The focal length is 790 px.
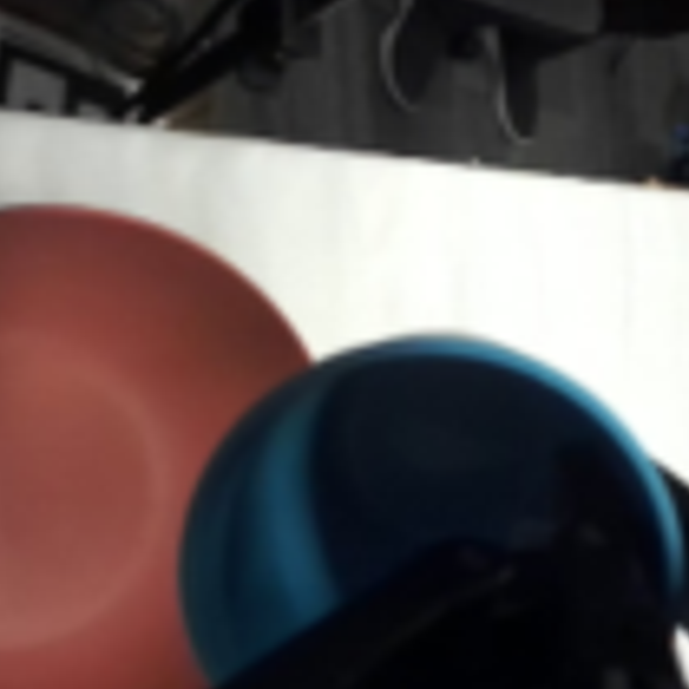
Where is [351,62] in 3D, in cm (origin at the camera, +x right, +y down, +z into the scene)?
(1.8, -51.6, 149.8)

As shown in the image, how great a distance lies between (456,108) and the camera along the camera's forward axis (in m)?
1.650

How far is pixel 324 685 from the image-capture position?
88mm

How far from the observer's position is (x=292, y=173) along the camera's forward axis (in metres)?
0.367

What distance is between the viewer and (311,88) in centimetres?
143.5

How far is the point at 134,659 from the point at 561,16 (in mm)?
422

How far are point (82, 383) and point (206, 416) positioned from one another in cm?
4.3

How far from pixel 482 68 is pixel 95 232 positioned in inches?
63.18

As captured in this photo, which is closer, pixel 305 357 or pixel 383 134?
pixel 305 357

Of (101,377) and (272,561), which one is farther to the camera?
(101,377)

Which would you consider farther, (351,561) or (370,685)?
(351,561)

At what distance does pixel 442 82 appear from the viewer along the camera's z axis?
1.636m

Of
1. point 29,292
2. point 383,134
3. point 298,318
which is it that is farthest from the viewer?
point 383,134

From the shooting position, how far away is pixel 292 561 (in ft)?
0.549

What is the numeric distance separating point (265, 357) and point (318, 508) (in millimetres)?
122

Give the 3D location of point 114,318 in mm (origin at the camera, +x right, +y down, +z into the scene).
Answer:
(-76, -8, 287)

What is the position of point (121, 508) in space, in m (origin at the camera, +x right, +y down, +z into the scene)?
(-0.079, 0.060, 0.301)

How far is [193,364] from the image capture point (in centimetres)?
29.8

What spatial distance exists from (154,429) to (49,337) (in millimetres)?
48

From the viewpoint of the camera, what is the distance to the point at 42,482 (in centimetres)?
28.8

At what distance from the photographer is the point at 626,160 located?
1.971 metres

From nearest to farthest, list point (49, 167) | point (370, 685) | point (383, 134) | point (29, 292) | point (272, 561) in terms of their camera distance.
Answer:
point (370, 685) → point (272, 561) → point (29, 292) → point (49, 167) → point (383, 134)

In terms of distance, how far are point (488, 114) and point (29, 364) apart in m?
1.561
